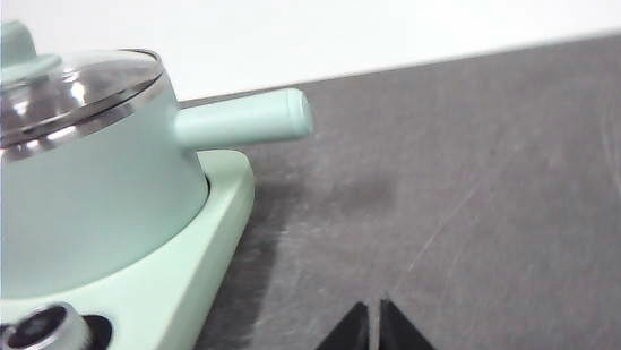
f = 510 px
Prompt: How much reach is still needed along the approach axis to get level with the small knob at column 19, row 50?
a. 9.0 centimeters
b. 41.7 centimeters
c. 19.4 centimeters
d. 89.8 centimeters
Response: c.

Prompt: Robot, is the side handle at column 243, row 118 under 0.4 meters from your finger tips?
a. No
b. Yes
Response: b.

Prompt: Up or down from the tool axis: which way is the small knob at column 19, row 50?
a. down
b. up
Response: b.

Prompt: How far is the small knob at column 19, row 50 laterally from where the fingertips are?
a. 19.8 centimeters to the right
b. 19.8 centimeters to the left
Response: b.

